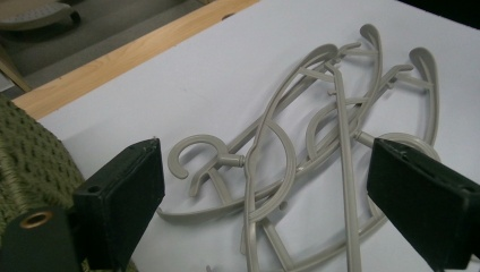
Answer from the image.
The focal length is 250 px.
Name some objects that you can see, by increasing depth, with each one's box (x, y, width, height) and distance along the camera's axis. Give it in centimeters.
green woven basket: [0, 94, 84, 152], 18.5 cm
gray chair: [0, 2, 80, 29], 137.1 cm

